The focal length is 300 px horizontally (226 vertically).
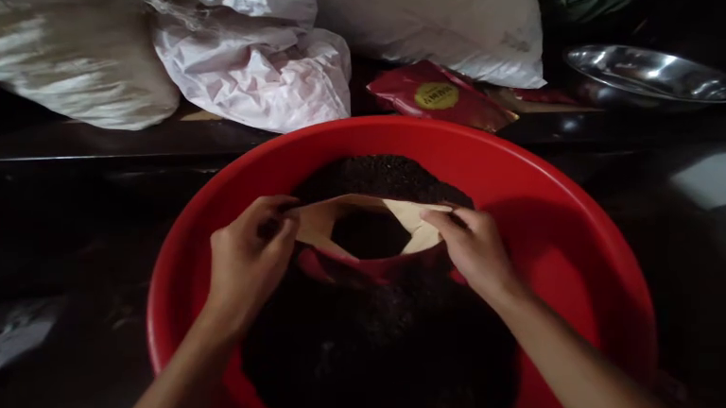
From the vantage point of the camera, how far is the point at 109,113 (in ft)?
2.038

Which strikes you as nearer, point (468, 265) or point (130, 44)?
point (468, 265)

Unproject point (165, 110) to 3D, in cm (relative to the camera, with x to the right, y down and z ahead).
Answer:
(-47.3, -29.2, 67.7)

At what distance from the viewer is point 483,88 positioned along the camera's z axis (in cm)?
78.0

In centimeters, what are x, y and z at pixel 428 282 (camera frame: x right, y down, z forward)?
(12.2, 18.3, 60.9)

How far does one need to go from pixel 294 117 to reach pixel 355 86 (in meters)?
0.406

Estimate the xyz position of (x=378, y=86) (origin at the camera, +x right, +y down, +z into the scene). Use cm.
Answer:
(3.6, -37.4, 65.7)

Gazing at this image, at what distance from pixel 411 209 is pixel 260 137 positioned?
503mm

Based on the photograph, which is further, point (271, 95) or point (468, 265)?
point (271, 95)

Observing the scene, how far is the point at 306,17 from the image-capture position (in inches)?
20.90

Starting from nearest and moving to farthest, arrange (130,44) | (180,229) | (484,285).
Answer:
(484,285) < (180,229) < (130,44)

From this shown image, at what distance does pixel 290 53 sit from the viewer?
65.8 centimetres

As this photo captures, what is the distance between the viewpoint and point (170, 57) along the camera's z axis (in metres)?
0.551

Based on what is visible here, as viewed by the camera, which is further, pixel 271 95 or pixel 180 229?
pixel 271 95

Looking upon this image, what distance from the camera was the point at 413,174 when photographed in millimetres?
677

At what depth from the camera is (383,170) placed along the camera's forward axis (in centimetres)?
65.3

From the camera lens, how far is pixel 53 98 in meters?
0.581

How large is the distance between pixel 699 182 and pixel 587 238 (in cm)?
107.0

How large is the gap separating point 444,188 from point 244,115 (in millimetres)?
511

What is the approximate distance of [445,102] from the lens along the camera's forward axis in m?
0.637

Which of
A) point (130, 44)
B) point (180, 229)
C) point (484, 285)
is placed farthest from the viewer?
point (130, 44)

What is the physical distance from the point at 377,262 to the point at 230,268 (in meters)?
0.128

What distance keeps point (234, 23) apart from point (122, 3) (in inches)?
7.56
